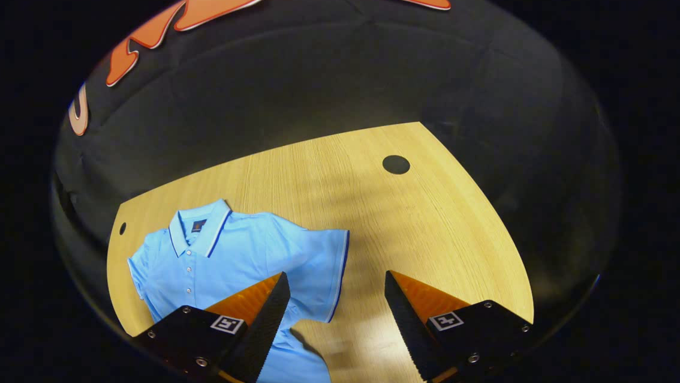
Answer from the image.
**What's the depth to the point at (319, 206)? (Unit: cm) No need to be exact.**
30

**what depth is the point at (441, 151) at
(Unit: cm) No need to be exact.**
35

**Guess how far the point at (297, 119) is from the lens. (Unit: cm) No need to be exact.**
35

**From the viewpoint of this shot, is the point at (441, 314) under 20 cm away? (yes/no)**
Yes.

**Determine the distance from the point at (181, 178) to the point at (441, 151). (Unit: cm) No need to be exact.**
63

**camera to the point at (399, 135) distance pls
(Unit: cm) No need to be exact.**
39

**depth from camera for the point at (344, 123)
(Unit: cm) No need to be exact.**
39

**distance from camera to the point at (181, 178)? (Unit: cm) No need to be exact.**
39

